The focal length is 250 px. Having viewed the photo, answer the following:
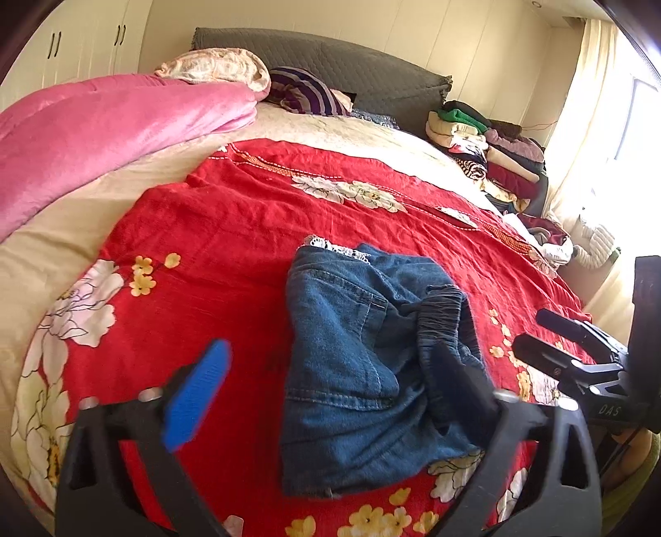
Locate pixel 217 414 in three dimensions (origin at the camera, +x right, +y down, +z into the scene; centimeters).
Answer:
(-7.2, 9.3, 13.4)

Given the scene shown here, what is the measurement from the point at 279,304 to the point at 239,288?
39 millimetres

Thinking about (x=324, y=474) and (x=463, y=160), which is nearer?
(x=324, y=474)

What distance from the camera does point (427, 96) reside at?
1.529 m

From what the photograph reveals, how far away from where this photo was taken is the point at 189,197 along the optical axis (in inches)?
9.80

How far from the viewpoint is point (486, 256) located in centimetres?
40.8

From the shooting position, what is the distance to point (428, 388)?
0.132m

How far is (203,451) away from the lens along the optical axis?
113 millimetres

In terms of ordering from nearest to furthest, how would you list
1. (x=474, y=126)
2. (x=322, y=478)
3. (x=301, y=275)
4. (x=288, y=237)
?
(x=322, y=478), (x=301, y=275), (x=288, y=237), (x=474, y=126)

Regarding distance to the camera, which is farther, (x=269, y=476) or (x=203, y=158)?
(x=203, y=158)

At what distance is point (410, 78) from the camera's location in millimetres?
1461

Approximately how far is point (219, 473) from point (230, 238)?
0.218m

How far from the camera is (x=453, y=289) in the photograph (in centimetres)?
18.5

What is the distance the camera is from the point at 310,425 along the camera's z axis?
0.353ft

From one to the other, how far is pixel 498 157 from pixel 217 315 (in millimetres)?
1886

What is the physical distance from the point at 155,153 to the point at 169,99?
0.150 meters

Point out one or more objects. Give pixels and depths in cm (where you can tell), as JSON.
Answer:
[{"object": "headboard", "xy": [331, 62], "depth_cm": 141.2}, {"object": "bedspread", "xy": [248, 231], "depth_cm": 26.3}, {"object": "folded pants", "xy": [364, 372], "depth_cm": 13.3}, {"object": "rolled quilt", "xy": [103, 136]}, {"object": "bed", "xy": [227, 231], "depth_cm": 25.4}]

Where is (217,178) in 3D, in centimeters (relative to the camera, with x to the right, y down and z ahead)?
(-17.2, -14.5, 35.0)
